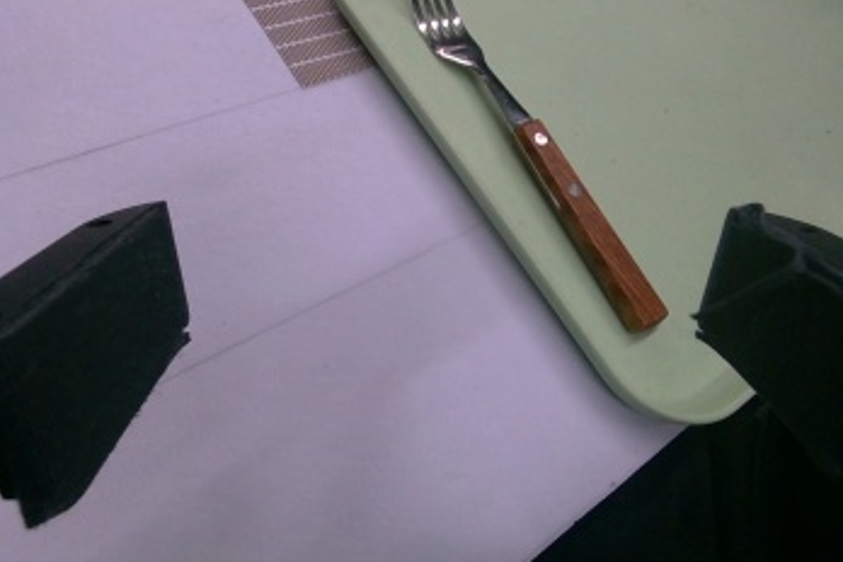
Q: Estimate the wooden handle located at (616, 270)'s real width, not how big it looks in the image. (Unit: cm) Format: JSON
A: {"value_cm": 1.6}
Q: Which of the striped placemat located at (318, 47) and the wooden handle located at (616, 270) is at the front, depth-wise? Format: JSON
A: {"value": "wooden handle"}
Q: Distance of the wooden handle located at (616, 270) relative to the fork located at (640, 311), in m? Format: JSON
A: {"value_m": 0.018}
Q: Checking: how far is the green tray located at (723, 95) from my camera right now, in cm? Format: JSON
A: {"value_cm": 28.2}
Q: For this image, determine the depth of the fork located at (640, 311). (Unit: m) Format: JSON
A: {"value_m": 0.200}
